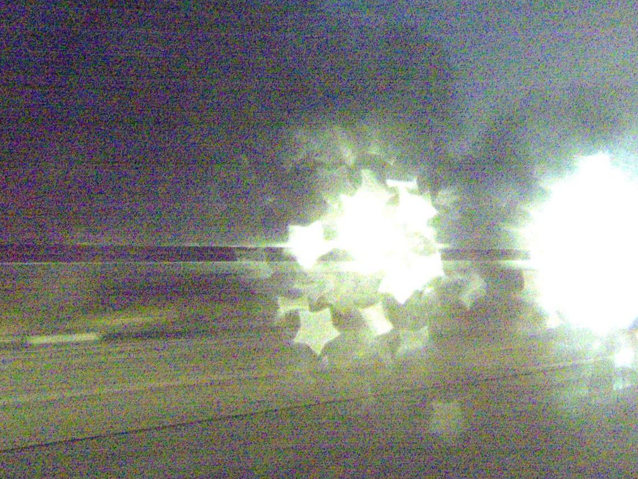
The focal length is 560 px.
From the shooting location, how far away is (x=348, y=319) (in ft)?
34.0

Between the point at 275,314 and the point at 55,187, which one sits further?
the point at 55,187

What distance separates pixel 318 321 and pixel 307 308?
35 centimetres

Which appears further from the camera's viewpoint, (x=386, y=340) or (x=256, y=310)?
(x=256, y=310)

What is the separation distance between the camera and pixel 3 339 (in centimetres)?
809

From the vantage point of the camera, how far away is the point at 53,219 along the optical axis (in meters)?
29.2

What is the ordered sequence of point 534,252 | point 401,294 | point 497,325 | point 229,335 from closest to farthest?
point 229,335 → point 497,325 → point 401,294 → point 534,252

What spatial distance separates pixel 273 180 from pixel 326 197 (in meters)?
5.18

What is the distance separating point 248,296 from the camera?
10453 mm

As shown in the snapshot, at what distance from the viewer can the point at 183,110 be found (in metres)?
32.9

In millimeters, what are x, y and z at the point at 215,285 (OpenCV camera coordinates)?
(-1802, 779, 10023)

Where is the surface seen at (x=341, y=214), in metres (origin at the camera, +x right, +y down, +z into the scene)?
(1.93, -2.07, 47.70)

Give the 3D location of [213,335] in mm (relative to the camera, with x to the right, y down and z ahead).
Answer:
(-1680, 1489, 9134)

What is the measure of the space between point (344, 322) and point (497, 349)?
3523 mm

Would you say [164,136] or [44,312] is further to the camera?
[164,136]

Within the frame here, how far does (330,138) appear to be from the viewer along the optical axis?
61.7 m

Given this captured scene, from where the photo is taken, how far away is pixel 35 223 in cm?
2853

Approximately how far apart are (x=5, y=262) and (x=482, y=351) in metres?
8.47

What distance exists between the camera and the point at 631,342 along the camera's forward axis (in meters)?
7.97

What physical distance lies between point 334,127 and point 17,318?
180ft

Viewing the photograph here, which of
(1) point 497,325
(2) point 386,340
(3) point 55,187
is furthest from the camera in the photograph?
(3) point 55,187

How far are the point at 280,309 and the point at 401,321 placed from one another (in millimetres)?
2185

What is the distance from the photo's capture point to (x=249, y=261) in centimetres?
1232
